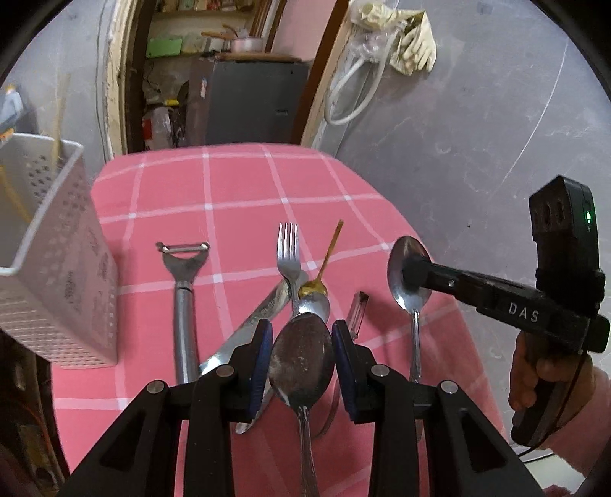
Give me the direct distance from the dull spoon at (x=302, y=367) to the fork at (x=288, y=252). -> 17.2cm
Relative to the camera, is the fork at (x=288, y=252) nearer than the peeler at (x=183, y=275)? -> no
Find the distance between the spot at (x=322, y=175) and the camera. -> 36.2cm
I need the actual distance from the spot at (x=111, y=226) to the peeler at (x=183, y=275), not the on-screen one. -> 12.8cm
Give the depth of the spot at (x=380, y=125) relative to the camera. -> 67.5cm
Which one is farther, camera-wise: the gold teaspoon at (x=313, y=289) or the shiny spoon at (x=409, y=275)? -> the gold teaspoon
